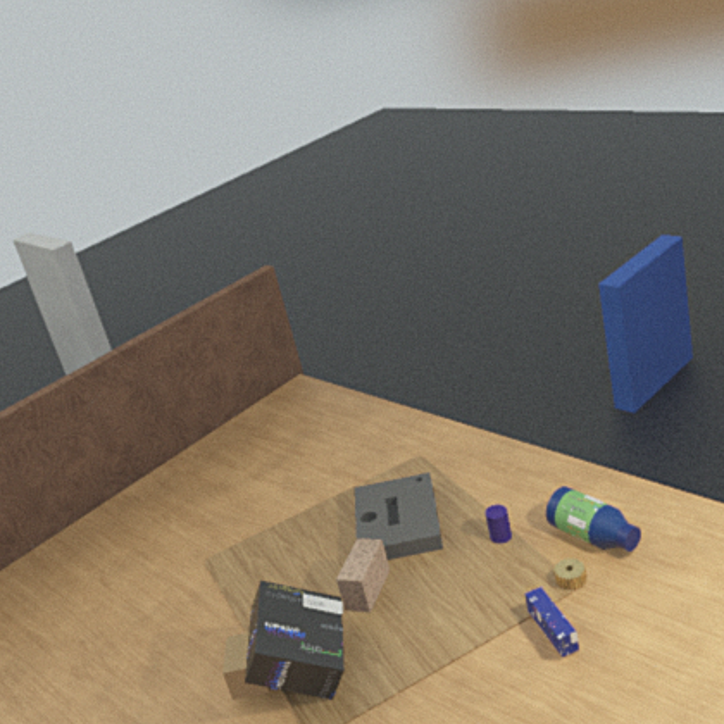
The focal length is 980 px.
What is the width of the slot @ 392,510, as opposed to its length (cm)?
1.5 cm
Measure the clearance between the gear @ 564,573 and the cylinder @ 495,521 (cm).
8.7 cm
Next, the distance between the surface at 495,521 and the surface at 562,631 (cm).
19.5 cm
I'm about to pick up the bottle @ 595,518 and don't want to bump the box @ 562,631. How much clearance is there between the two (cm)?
9.8 cm
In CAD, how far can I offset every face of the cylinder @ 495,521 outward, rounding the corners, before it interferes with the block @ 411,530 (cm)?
5.9 cm
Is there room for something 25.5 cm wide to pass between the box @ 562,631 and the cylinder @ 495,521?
no
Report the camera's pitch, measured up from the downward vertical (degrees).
63°
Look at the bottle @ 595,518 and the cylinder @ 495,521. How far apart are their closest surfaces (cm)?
4.4 cm
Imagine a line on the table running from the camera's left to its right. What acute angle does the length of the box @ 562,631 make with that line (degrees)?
72°
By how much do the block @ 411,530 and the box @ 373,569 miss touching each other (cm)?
0.8 cm
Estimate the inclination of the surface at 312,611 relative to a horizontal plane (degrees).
30°
